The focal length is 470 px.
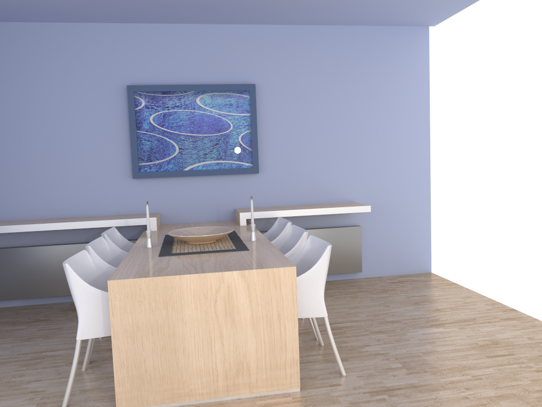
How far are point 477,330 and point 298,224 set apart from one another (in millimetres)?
2082

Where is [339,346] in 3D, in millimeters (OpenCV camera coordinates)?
(475, 999, 3275)

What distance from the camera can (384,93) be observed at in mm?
5040

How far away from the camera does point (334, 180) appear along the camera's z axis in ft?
16.5

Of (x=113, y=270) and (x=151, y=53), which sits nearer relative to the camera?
(x=113, y=270)

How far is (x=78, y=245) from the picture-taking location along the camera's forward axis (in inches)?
179

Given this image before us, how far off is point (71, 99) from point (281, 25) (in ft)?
7.25

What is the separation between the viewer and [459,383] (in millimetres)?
2679

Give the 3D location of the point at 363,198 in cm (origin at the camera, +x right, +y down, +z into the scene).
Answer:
(101, -5, 509)

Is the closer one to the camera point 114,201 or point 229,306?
point 229,306

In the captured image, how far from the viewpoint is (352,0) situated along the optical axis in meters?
4.16

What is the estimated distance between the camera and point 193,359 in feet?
8.34

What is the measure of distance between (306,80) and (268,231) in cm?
167

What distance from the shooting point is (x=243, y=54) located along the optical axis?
4.76 m

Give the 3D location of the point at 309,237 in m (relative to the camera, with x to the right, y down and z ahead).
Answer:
(0.27, 0.23, 3.21)

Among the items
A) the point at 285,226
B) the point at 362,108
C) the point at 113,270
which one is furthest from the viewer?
the point at 362,108

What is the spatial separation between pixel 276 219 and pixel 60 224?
6.80 feet

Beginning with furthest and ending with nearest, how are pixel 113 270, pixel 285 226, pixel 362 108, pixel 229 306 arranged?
1. pixel 362 108
2. pixel 285 226
3. pixel 113 270
4. pixel 229 306

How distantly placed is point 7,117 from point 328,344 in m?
3.59

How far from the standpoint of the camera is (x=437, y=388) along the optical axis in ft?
8.64

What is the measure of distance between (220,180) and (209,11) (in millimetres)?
1614

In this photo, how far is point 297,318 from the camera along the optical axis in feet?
8.60

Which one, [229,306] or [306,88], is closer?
[229,306]
